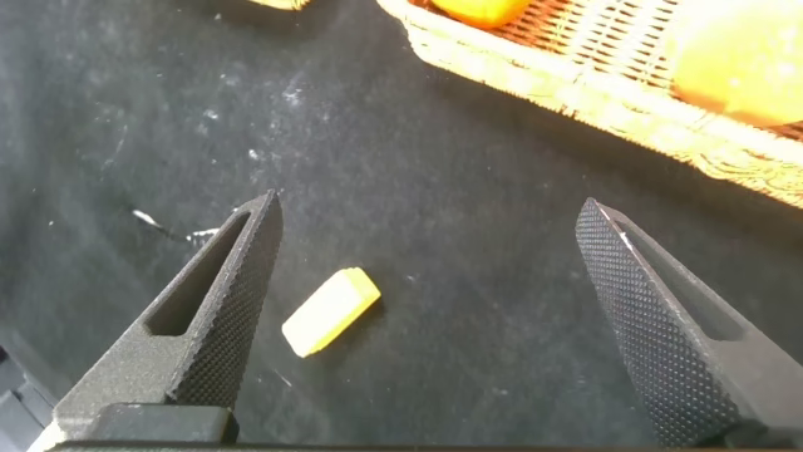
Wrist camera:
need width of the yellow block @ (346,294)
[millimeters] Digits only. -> 32
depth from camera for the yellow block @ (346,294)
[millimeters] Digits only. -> 276
